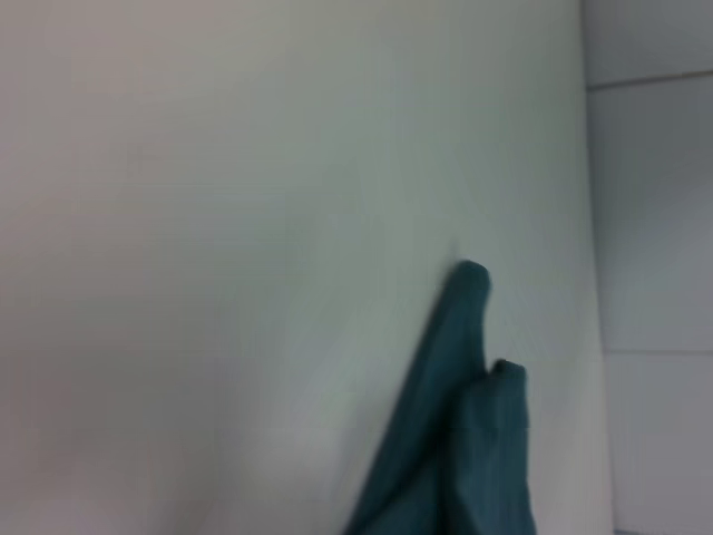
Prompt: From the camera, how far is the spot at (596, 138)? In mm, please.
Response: 893

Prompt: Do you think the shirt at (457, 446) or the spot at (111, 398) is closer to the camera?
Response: spot at (111, 398)

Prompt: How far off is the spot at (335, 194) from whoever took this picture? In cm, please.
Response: 20.8

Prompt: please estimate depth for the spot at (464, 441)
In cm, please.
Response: 26.0

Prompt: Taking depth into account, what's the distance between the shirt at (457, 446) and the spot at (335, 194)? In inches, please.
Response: 4.4

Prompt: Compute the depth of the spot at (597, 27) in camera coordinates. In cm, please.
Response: 84.7

